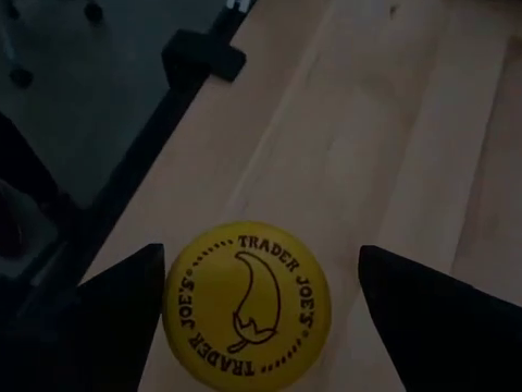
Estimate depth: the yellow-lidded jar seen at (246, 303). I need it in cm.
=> about 8.8 centimetres
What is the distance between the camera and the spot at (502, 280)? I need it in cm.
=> about 21.6 centimetres
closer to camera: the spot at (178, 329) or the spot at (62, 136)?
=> the spot at (178, 329)
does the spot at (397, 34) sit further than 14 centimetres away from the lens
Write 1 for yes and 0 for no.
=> 1
